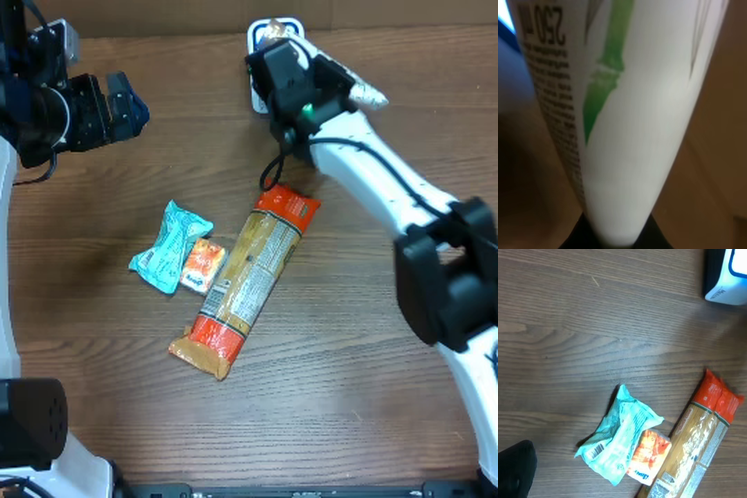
1. I need the offset from my fingertips to the scanner at (738, 274) along my own left/right, up/down and forward/back axes.
Right: 13.6 centimeters; up: 5.9 centimeters; forward: 31.2 centimeters.
